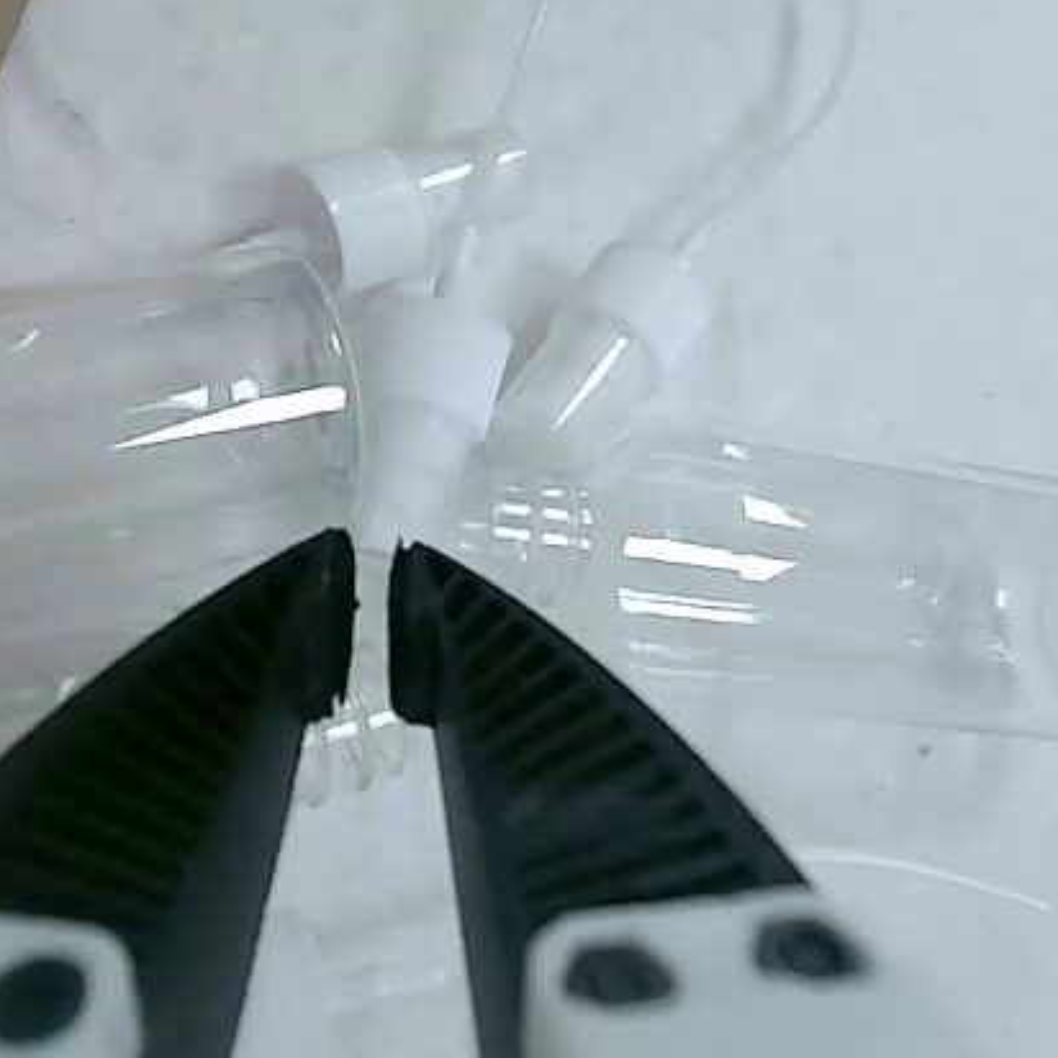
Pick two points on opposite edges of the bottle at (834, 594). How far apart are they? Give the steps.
Physical span ≈ 4.7 cm
Endpoints: (823, 709), (848, 464)
Span in the image = √((848 − 823)² + (709 − 464)²) = 246 px
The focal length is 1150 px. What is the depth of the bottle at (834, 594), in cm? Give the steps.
Depth = focal length × physical span ÷ span in the image = 1150 × 4.7 ÷ 246 = 22.0 cm
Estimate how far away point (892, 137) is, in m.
0.256
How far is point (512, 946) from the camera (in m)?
0.082
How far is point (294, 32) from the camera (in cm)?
22.0
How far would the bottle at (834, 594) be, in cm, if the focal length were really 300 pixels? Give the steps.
Depth = focal length × physical span ÷ span in the image = 300 × 4.7 ÷ 246 = 5.7 cm
